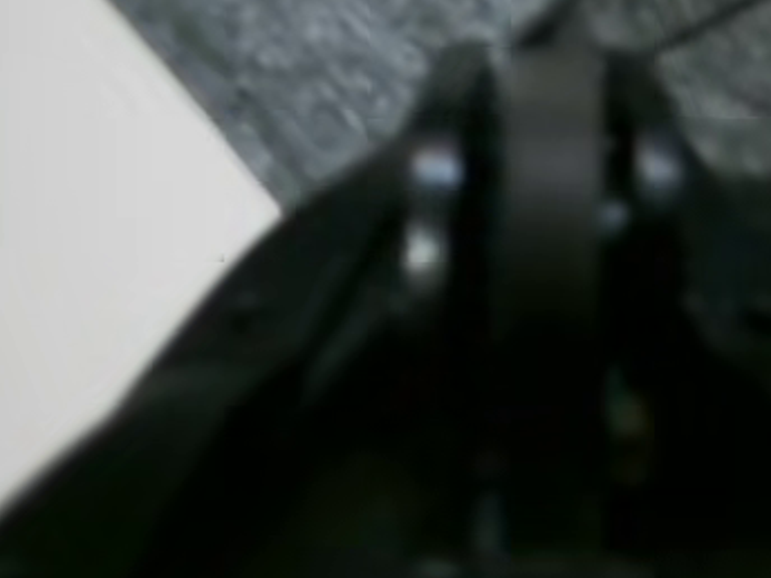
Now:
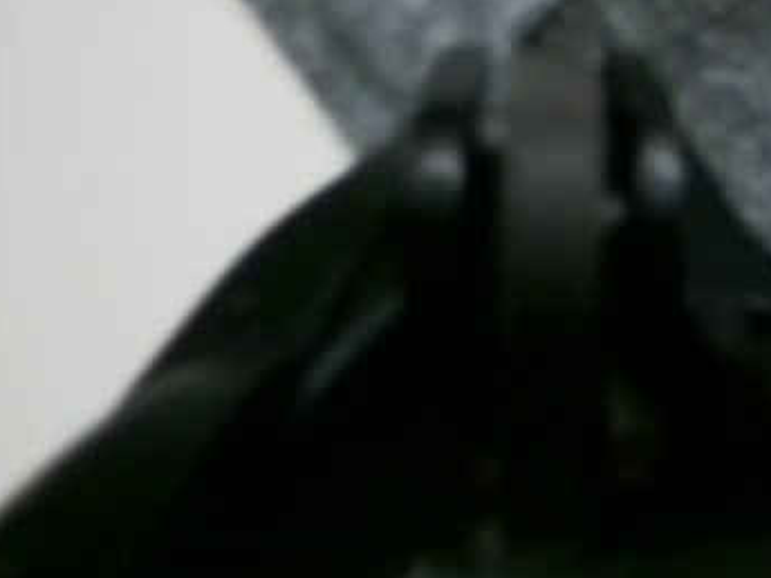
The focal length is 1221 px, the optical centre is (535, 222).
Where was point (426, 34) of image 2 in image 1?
[242, 15]
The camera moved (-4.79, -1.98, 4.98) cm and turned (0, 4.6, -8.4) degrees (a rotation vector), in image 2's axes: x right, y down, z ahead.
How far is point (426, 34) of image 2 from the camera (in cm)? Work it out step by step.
In image 1: (242, 15)
Lens distortion: small
Corrected for the turn = (242, 15) rotated by (0, -4.6, 8.4) degrees = (171, -38)
Parallax in x = 171 - 426 = -255 px
Pixels from centre = 171 - 535 = -364 px
Depth = (focal length × move right - pixels from centre × move ahead) / parallax = (1221 × (-4.79) - (-364) × 4.98) / (-255) = (-5848.59 - (-1812.72)) / (-255) = -4035.87 / (-255) = 15.8 cm
